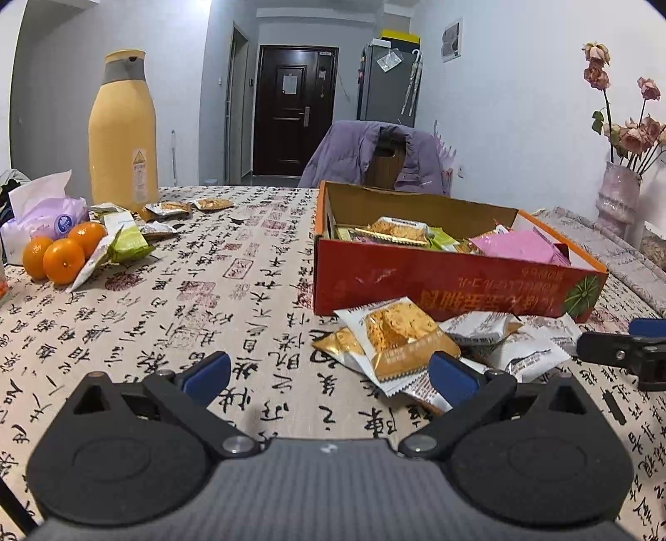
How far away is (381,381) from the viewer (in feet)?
0.578

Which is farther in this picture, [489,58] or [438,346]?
[489,58]

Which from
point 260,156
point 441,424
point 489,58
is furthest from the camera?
point 260,156

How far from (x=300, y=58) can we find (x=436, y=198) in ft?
15.210

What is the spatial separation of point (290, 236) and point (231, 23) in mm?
3494

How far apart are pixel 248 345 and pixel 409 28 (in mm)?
4014

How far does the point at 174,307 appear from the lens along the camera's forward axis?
25.0 centimetres

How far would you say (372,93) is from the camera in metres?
2.666

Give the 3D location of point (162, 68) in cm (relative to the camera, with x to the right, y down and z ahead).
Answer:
(-147.4, -183.8, 197.0)

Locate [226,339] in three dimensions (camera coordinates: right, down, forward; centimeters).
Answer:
(-7.9, 4.7, 22.4)

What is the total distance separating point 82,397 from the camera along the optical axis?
0.065 metres

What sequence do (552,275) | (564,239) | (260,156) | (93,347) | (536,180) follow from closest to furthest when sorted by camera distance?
(93,347), (552,275), (564,239), (536,180), (260,156)

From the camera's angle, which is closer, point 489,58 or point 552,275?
point 552,275

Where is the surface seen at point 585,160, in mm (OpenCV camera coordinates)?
(924, -424, 781)

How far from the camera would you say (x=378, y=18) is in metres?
3.042

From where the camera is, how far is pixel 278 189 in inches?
26.64

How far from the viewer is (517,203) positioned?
1263 millimetres

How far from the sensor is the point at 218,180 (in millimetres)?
3125

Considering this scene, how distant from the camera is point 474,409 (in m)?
0.072

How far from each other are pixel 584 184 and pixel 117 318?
130.4 cm

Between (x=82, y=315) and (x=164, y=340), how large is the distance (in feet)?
0.330

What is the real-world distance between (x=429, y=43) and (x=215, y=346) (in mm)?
3138

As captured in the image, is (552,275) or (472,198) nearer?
(552,275)
